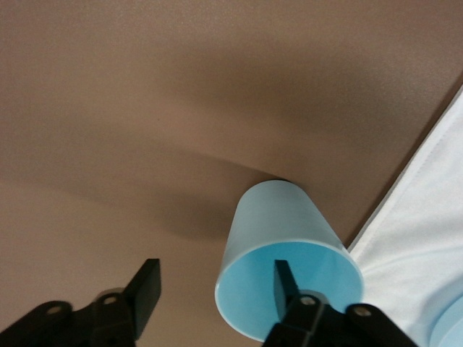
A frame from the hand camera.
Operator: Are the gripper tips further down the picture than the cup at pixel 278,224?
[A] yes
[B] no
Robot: [A]
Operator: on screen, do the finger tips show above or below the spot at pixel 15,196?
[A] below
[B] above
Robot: [A]
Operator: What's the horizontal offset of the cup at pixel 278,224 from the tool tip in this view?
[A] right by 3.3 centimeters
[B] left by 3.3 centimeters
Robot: [A]
